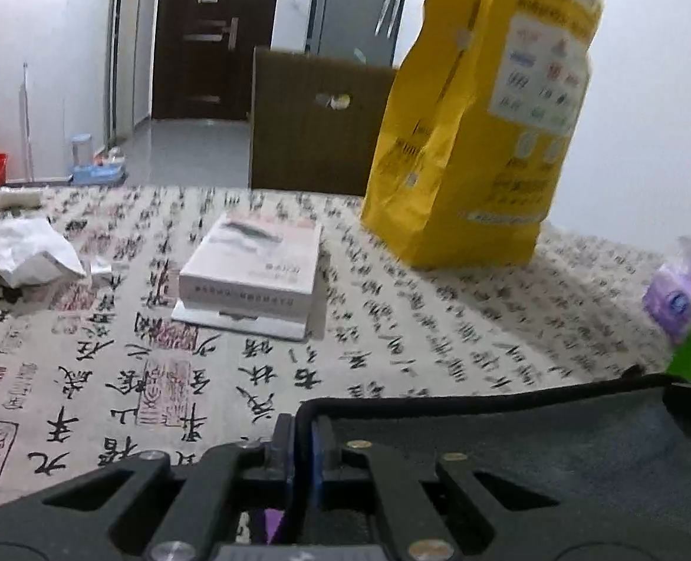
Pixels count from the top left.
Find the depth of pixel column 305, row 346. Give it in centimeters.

29.2 cm

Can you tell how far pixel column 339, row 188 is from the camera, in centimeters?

109.1 cm

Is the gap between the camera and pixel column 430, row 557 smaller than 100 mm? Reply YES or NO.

YES

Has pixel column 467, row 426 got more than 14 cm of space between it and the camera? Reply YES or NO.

YES

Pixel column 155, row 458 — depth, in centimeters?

8.2 cm

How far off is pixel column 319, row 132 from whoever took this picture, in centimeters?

104.0 cm

